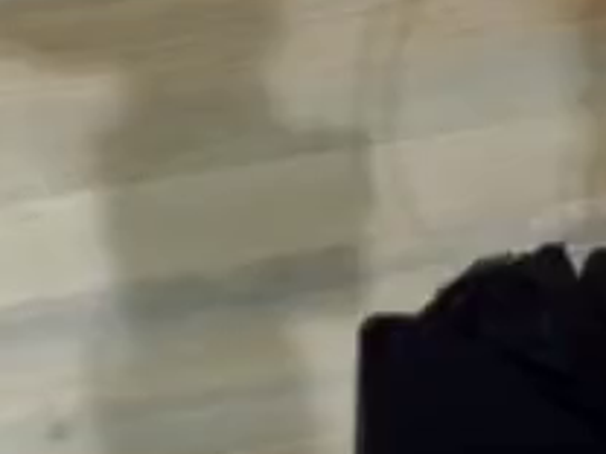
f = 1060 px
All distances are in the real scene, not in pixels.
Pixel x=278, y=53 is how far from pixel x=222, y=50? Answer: ~2.6 cm
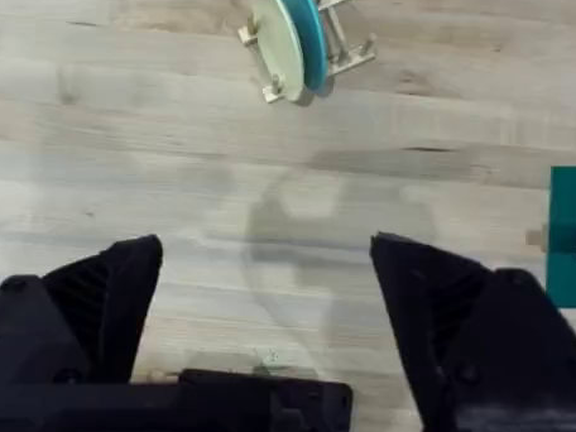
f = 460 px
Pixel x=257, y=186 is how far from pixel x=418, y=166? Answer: ~18.2 cm
